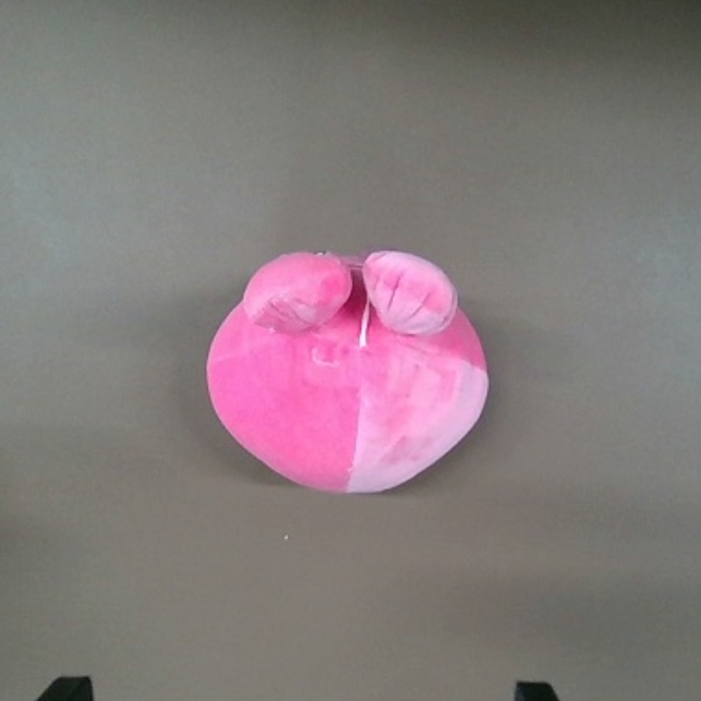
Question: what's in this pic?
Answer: A pink two-tone plush toy sits on a plain grey-brown surface, with two dark tips showing at the bottom edge.

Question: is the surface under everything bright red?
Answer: No, it's grey-brown.

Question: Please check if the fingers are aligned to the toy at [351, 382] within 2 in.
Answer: no

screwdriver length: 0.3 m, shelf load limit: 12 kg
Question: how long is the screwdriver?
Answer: The screwdriver is 0.3 m long.

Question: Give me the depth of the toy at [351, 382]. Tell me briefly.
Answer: 16.2 in or so.

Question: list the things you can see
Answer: A pink stuffed toy, a grey-brown surface and two black tips at the bottom edge.

